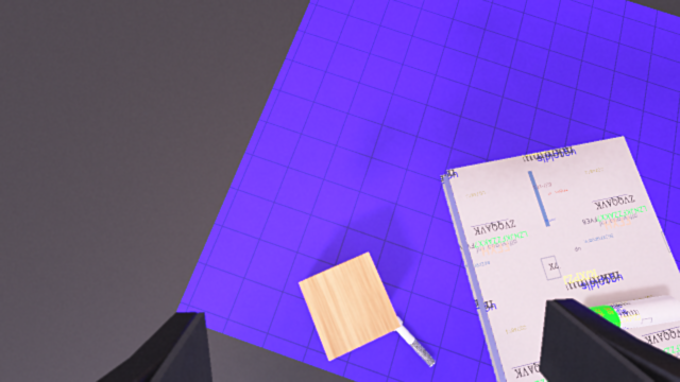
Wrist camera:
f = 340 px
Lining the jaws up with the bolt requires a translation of 3.8 cm to the right and 7.7 cm down.
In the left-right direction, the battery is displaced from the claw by 16.3 cm to the right.
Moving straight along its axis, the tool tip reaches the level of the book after 12.3 cm.
